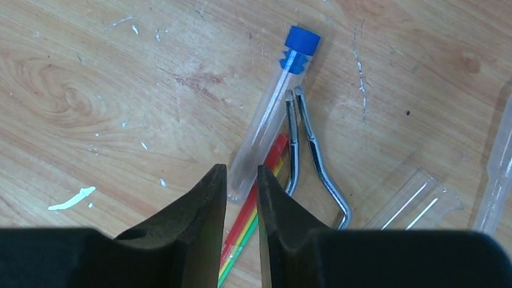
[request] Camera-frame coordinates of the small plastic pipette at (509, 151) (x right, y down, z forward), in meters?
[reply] (0.107, 0.009, 0.137)
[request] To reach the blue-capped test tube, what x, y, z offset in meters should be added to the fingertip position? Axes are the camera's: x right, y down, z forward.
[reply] (0.025, -0.054, -0.018)
